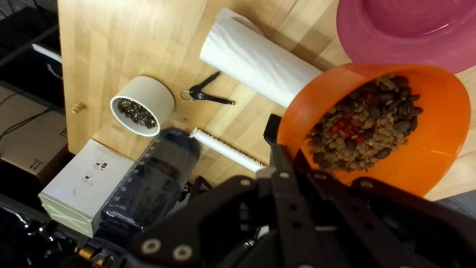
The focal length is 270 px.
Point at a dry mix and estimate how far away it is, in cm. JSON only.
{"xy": [364, 128], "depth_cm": 19.7}
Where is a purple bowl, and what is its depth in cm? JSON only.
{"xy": [405, 46], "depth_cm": 25.3}
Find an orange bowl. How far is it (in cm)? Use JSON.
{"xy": [442, 138], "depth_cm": 18.1}
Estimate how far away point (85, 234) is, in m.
0.651
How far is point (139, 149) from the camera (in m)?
0.597
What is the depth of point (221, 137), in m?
0.469
